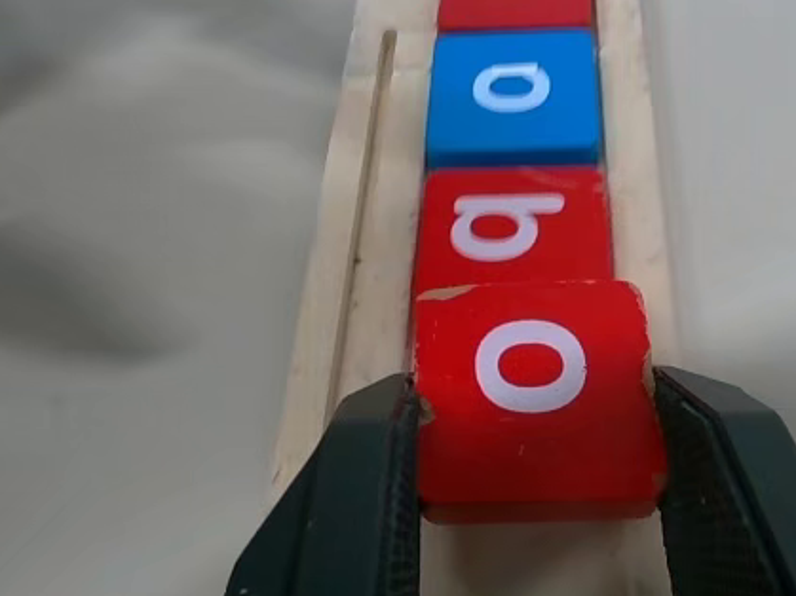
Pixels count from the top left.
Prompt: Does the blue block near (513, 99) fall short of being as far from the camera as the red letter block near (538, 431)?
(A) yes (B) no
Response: B

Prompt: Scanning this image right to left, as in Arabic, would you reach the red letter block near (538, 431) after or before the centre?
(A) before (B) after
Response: A

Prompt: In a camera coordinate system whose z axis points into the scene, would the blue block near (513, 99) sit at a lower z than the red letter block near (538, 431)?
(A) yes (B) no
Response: B

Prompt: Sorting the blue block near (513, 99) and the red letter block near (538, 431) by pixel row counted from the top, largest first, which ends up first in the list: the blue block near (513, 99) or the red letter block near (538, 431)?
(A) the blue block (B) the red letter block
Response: B

